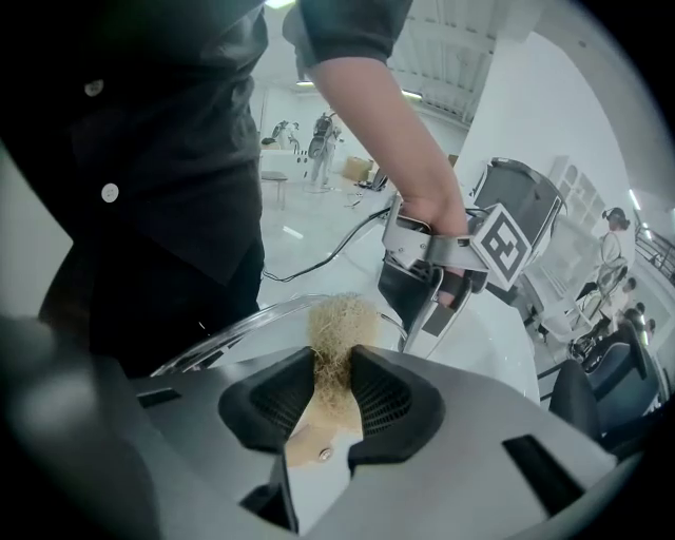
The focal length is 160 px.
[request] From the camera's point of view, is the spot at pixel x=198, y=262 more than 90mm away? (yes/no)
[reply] yes
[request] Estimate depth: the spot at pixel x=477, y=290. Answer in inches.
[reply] I'd estimate 5in.
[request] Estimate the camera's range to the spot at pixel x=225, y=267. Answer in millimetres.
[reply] It's about 178mm away.
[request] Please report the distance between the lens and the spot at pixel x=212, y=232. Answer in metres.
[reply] Its depth is about 0.15m.
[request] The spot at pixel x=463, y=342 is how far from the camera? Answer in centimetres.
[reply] Close to 22cm.
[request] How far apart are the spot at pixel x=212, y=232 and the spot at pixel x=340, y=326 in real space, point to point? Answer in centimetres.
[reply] roughly 17cm
